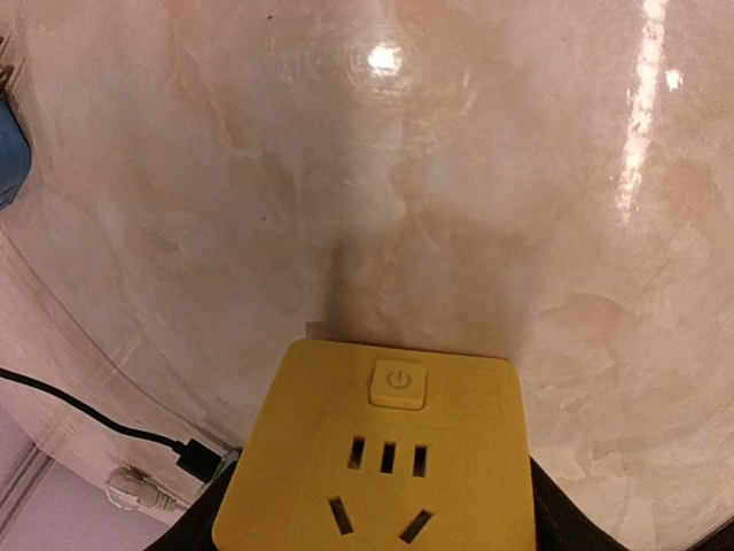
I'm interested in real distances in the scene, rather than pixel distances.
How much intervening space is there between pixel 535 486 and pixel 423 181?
67mm

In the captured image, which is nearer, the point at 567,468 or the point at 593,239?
the point at 593,239

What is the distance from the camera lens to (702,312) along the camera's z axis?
0.245 feet

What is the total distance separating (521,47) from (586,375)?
0.266 feet

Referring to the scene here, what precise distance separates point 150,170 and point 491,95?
3.22 inches

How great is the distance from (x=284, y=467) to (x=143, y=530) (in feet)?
1.699

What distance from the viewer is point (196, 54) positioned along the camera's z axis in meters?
0.071

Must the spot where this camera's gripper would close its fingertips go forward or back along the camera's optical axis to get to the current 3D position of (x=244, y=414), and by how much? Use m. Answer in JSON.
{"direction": "forward", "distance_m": 0.052}

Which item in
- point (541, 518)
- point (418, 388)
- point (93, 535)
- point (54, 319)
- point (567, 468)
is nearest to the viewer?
point (541, 518)

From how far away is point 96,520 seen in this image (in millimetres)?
395

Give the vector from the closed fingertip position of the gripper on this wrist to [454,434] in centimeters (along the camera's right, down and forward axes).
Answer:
(1.6, -1.9, -1.8)

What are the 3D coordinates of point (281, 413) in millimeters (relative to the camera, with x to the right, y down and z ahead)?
(-18, 28, 79)

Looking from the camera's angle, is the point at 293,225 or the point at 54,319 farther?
the point at 54,319

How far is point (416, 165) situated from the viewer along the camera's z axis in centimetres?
7.5

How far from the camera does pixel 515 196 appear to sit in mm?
74

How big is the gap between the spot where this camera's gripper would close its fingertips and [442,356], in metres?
0.036

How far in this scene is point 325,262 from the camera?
0.308ft

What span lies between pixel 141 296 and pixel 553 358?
12.6cm

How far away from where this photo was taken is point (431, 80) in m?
0.065

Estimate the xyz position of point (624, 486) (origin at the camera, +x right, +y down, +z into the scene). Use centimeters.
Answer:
(10.0, 8.2, 12.1)

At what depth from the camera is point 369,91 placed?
0.227ft

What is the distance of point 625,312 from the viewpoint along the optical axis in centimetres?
8.1

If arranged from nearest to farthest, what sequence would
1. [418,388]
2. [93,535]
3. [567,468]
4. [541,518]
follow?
[541,518]
[418,388]
[567,468]
[93,535]

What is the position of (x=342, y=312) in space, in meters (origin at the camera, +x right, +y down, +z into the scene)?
(-0.007, 0.009, 0.102)

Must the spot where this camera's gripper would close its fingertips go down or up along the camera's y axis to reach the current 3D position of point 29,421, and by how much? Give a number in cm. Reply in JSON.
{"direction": "down", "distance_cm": 11.9}

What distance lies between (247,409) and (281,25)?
0.420ft

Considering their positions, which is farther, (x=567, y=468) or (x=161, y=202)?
(x=567, y=468)
